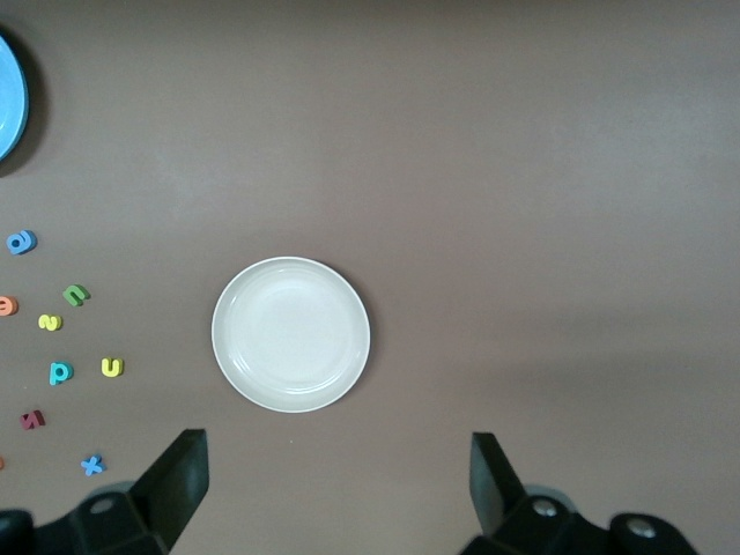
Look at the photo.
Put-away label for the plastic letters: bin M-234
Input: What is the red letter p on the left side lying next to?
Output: The letter p is blue, not red; it's near a yellow letter.
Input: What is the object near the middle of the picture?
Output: A white plate
Input: How far away does pixel 369,156 sit from the point where this was shot? Answer in cm. Roughly is fine. Answer in JSON.
Output: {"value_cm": 55}
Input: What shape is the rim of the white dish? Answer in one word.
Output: Round
Input: depth from camera for the beige plate near 290,333
Answer in cm. Roughly is fine. Answer in JSON.
Output: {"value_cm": 57}
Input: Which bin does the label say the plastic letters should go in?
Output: The label says the plastic letters should go in bin M-234.
